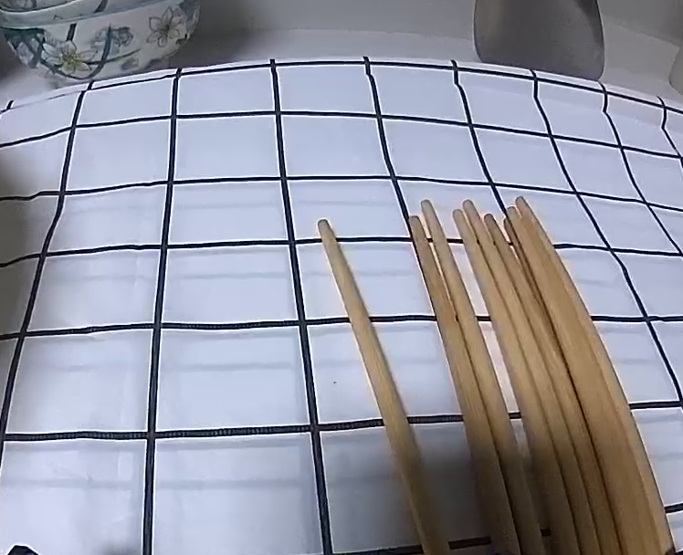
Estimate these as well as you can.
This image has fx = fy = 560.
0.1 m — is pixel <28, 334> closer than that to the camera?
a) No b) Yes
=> a) No
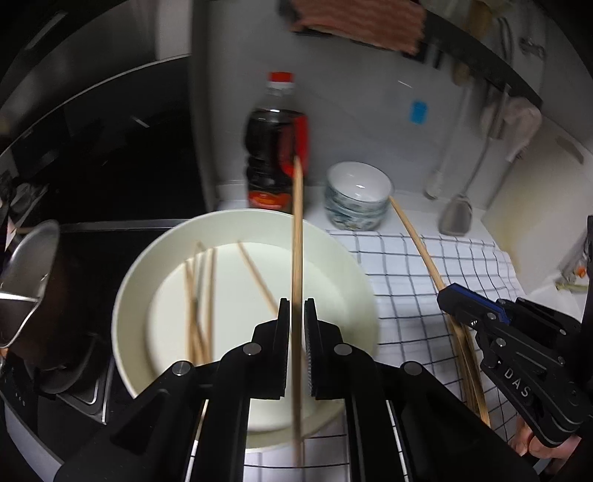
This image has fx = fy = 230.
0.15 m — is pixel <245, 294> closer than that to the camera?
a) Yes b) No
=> b) No
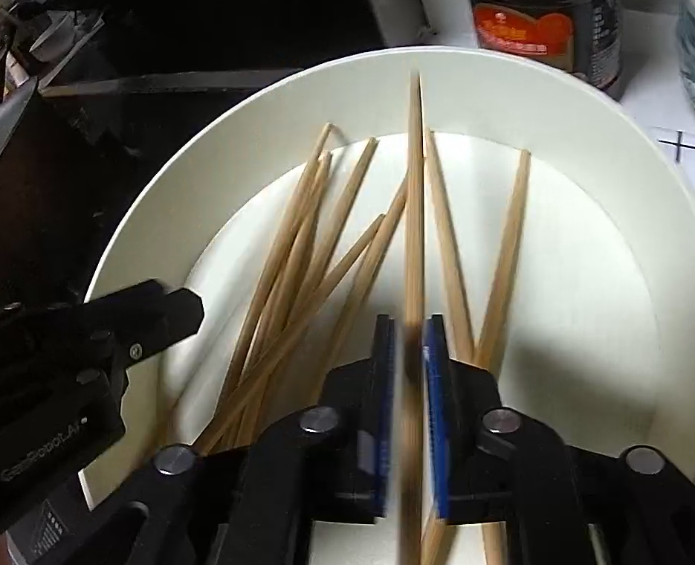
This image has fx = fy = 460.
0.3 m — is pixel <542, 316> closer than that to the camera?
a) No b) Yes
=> b) Yes
